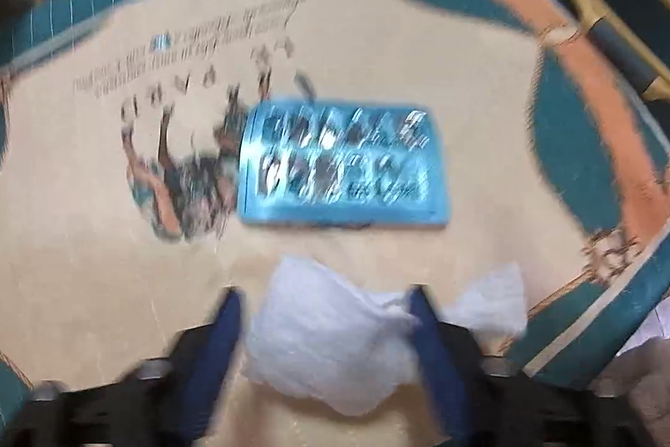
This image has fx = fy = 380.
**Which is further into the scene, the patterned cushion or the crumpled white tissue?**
patterned cushion

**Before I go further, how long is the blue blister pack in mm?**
99

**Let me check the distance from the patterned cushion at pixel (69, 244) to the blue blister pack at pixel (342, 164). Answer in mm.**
145

